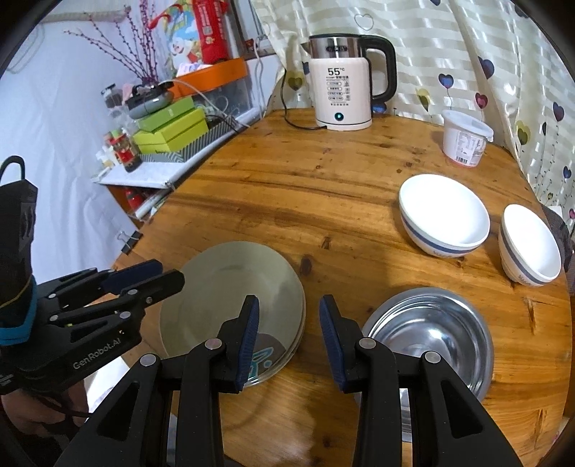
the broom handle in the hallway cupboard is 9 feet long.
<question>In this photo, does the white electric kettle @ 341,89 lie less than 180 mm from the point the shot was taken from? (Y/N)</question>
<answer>N</answer>
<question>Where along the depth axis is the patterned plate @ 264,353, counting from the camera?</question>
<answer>Roughly 163 mm from the viewpoint.</answer>
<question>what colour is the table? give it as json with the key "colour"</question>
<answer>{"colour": "brown"}</answer>
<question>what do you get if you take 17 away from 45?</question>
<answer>45 minus 17 is 28.</answer>
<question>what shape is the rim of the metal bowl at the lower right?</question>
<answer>the rim is round.</answer>
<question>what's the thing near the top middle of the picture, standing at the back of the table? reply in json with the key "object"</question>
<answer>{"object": "electric kettle"}</answer>
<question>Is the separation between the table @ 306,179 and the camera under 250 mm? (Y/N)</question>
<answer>N</answer>
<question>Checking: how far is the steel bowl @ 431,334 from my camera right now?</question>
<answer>The steel bowl @ 431,334 sits about 162 mm away.</answer>
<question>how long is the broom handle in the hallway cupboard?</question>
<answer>9 feet</answer>
